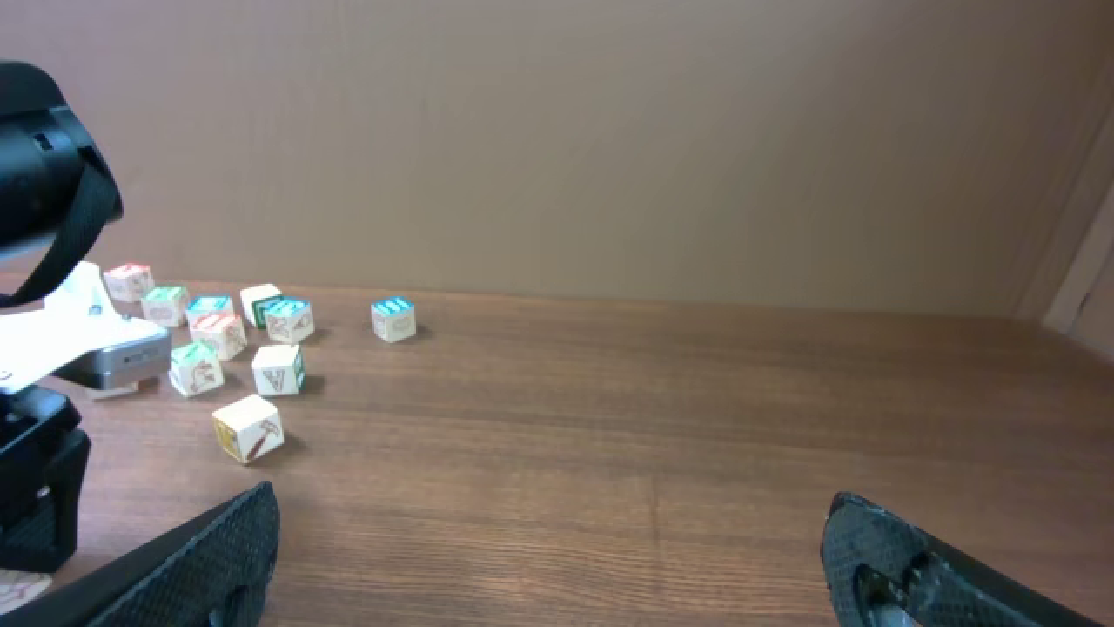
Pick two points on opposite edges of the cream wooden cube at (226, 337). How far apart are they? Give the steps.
Real span ≈ 4.0 cm
Endpoints: (206, 317), (239, 350)
Span in the image = sqrt((239 - 206)^2 + (350 - 317)^2) = 47 px
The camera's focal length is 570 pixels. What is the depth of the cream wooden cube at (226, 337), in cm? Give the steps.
Depth = focal length * real span / span in the image = 570 * 4.0 / 47 = 48.5 cm
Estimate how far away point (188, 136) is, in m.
0.579
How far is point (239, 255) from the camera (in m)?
0.635
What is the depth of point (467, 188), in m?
0.597
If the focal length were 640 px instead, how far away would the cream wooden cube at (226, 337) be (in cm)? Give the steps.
Depth = focal length * real span / span in the image = 640 * 4.0 / 47 = 54.5 cm
